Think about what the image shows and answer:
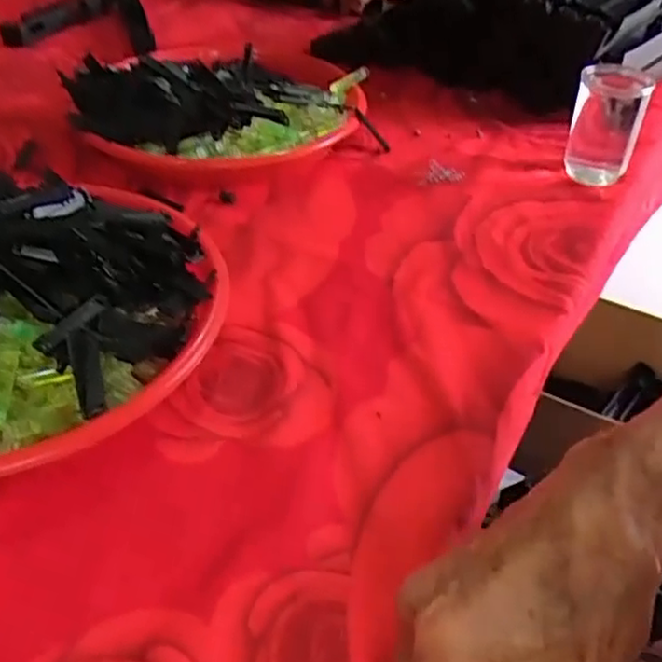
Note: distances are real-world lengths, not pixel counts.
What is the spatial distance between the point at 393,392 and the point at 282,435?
2.74 inches

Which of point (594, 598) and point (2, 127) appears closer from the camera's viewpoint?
point (594, 598)

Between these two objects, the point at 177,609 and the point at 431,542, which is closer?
the point at 177,609

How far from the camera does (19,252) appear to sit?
0.378 meters

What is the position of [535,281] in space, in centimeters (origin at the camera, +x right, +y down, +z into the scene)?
(13.8, -3.4, 47.1)

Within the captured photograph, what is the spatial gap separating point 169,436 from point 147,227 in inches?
5.77

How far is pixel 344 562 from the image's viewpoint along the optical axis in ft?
1.021

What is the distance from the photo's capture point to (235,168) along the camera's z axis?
1.708 ft

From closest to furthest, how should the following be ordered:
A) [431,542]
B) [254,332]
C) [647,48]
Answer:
[431,542] → [254,332] → [647,48]

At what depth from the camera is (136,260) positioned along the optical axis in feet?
1.341

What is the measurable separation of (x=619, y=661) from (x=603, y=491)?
0.170 ft

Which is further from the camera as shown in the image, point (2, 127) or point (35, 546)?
point (2, 127)

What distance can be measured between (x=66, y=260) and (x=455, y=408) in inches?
8.96

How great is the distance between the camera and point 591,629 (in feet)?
0.710

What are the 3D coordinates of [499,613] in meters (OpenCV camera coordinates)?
(0.053, 0.089, 0.221)

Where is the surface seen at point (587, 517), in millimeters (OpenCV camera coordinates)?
(84, 61, 229)

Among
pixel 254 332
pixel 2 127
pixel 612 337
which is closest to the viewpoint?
pixel 254 332

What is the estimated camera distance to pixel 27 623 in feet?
0.943

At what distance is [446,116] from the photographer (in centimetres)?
64.6

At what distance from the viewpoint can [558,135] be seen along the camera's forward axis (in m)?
0.634

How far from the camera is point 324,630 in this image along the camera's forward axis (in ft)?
0.946

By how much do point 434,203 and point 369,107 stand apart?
0.530 feet

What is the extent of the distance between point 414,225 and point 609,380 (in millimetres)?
652
